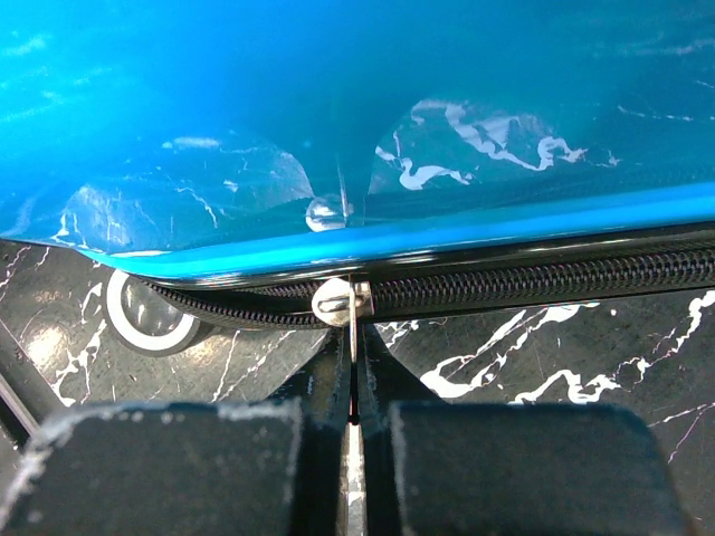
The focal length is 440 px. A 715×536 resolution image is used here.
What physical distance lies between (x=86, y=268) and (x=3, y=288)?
65mm

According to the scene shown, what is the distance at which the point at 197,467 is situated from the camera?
0.106ft

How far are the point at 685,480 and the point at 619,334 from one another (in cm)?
21.0

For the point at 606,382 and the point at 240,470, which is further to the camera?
the point at 606,382

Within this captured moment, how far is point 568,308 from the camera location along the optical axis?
0.217 metres

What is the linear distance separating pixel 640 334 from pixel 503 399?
0.073 m

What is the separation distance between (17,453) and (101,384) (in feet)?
0.910

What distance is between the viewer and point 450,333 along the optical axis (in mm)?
228

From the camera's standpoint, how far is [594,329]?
0.214 meters

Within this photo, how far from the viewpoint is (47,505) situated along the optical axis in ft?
0.098

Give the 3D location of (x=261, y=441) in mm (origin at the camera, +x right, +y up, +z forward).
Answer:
(-9, -15, 37)

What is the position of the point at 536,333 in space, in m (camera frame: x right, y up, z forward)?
(0.088, -0.030, 0.219)

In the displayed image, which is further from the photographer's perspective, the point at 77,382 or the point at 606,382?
the point at 77,382

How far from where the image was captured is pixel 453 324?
0.746 feet

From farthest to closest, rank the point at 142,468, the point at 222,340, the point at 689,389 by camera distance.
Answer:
the point at 222,340, the point at 689,389, the point at 142,468

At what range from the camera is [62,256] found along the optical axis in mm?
277

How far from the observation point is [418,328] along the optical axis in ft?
0.758
